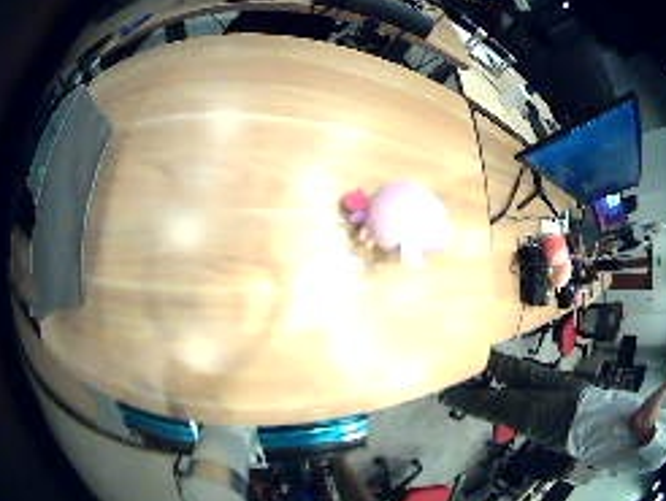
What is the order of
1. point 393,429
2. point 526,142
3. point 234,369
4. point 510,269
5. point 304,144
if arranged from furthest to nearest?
point 393,429 → point 526,142 → point 510,269 → point 304,144 → point 234,369

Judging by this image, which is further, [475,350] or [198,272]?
[475,350]

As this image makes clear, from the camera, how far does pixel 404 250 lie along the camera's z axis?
0.242 meters

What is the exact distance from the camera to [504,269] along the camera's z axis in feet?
1.455

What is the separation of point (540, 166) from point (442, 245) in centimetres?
47.1

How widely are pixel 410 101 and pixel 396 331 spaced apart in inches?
18.90

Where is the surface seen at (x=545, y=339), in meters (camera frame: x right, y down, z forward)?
(2.284, 1.044, 1.341)

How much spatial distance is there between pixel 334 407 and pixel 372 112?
0.530 metres

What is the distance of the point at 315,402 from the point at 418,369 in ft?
0.617

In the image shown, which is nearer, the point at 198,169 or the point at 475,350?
the point at 198,169

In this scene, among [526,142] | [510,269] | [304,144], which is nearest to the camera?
[304,144]

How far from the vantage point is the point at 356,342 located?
29.9 centimetres

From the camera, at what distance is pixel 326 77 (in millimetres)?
328

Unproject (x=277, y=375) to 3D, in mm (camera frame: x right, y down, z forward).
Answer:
(-88, 180, 272)

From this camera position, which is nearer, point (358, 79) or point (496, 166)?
point (358, 79)

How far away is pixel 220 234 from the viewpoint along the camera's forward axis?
275 millimetres

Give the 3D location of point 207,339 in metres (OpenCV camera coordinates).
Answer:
(-0.184, 0.124, 0.258)

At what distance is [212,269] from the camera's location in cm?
26.9

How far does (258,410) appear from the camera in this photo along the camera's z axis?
25.9cm

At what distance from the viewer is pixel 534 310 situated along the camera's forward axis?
471mm

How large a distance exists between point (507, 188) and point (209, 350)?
846 mm

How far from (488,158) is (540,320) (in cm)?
62.9

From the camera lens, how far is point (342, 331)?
29.7cm
